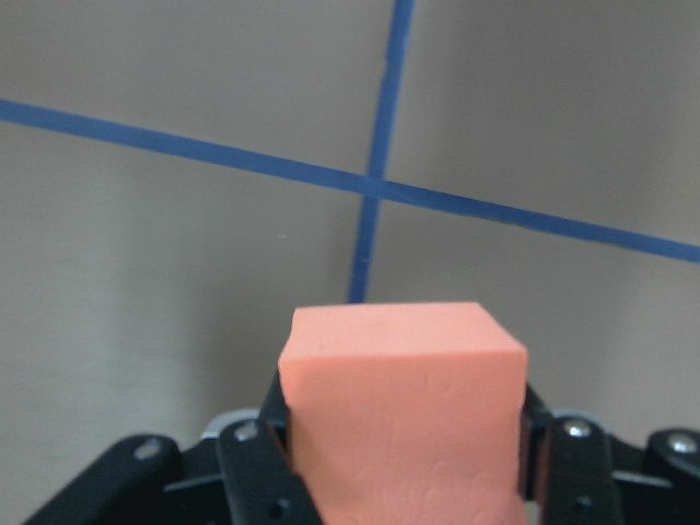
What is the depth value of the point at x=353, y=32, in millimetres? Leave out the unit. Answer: 254
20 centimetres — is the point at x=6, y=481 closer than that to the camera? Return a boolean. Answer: false
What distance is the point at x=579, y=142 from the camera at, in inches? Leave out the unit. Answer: 10.8
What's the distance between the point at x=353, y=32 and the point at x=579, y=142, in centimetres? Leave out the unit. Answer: 13.2
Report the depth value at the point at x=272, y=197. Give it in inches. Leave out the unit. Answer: 10.3
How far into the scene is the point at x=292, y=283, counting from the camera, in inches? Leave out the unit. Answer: 10.6
